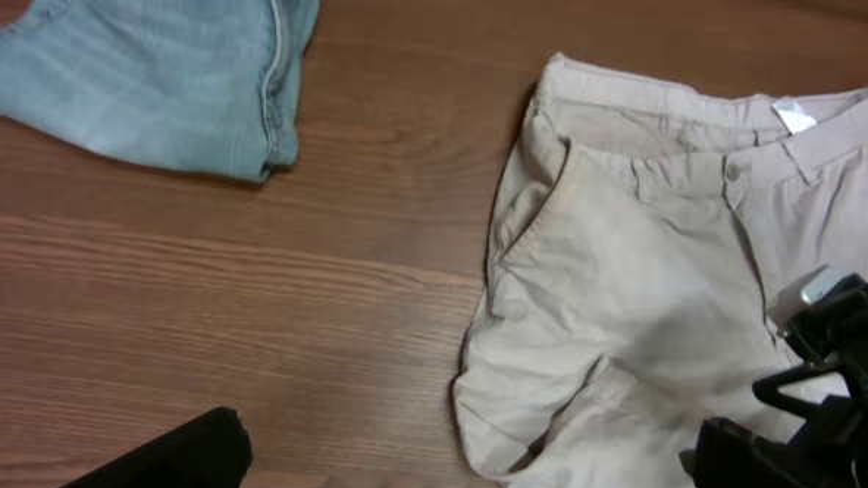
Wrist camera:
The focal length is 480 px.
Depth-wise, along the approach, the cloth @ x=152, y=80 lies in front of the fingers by 329 mm.
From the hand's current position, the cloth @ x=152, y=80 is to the left.
